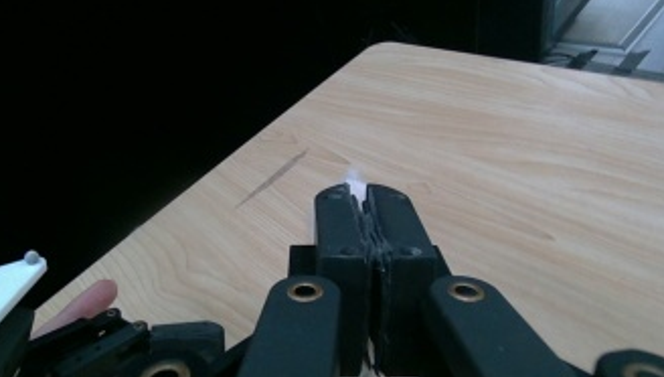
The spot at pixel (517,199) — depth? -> ~310mm
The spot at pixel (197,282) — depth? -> ~336mm
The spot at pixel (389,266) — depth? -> ~80mm
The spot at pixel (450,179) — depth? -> ~342mm
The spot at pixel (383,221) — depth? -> ~91mm
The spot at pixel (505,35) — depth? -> ~1069mm
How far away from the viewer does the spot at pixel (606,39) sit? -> ~1368mm
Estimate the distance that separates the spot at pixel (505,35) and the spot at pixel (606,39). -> ~527mm
